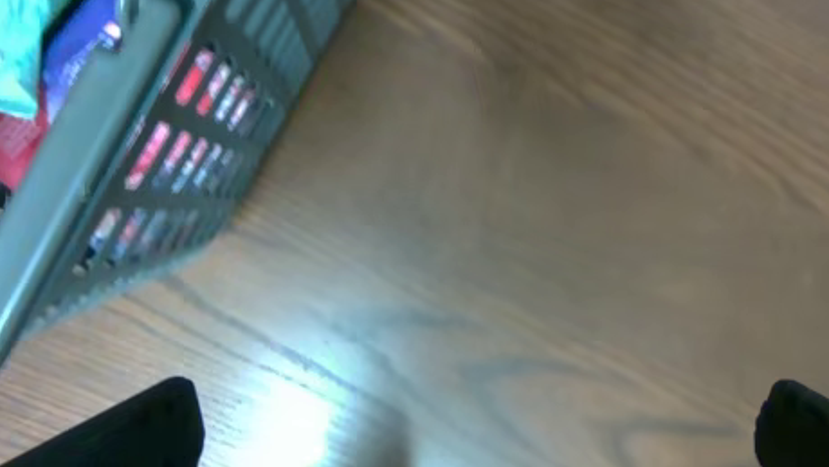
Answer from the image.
The purple packet seen at (85, 29) never gets reached by a sideways scan starting at the image centre if the scan goes which way, right or left?
Right.
Counting pixel columns from the left edge, does the purple packet seen at (85, 29) come after the middle column?
No.
